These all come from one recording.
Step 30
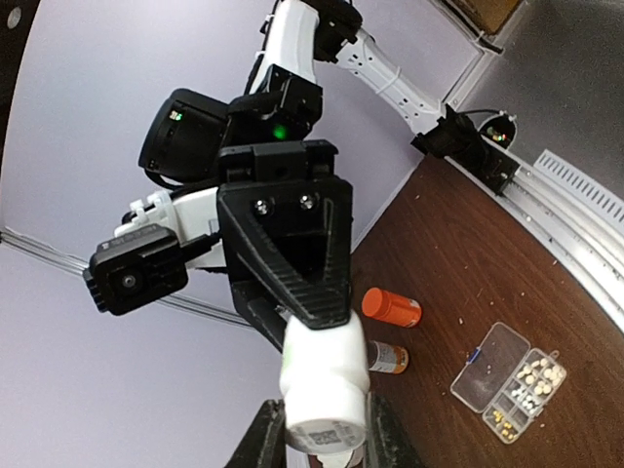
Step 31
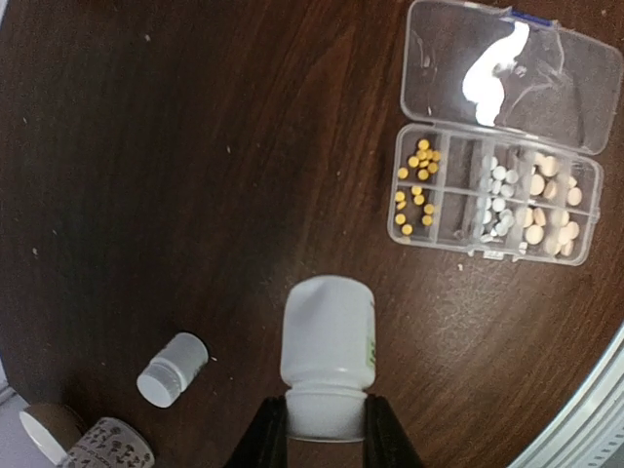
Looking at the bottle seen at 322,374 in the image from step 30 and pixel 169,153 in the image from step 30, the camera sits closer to the bottle seen at 322,374 in the image from step 30.
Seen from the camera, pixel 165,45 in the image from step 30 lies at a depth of 20.8 in.
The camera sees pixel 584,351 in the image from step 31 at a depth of 7.3 in.
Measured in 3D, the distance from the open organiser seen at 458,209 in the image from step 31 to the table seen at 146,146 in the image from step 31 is 8.4 in.
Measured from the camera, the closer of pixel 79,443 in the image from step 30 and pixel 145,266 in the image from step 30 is pixel 145,266 in the image from step 30.
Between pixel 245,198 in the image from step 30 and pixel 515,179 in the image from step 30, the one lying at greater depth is pixel 515,179 in the image from step 30.
